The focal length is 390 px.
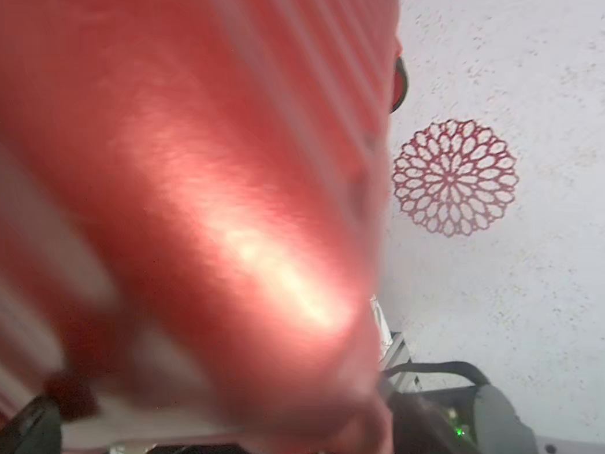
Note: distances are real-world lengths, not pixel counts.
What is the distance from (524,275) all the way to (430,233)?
0.446 ft

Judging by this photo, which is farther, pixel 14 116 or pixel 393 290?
pixel 393 290

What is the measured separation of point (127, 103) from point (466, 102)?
2.129 feet

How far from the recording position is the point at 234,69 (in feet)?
0.213

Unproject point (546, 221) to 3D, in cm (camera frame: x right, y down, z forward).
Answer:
(33.8, -1.1, 61.9)

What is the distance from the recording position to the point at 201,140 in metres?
0.064

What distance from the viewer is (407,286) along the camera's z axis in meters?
0.730

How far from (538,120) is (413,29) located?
0.710ft

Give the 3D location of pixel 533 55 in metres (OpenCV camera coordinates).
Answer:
(0.309, -0.222, 0.575)

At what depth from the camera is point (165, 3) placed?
0.056 metres

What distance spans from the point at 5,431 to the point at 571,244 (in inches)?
27.00

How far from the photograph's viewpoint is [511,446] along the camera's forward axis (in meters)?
0.221

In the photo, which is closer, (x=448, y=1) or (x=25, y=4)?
(x=25, y=4)

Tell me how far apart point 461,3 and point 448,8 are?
1.7 cm

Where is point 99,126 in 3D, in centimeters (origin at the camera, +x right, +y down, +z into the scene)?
(-3.2, -1.5, 5.5)

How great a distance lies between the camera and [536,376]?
26.34 inches

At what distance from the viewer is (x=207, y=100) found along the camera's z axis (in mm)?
63

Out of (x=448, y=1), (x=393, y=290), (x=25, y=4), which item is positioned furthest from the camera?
(x=393, y=290)

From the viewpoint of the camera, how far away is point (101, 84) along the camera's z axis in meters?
0.054

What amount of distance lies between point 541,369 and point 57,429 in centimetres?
71.9

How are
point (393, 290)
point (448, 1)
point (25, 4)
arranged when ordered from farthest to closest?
point (393, 290)
point (448, 1)
point (25, 4)

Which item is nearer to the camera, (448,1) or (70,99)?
(70,99)

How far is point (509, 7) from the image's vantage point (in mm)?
571
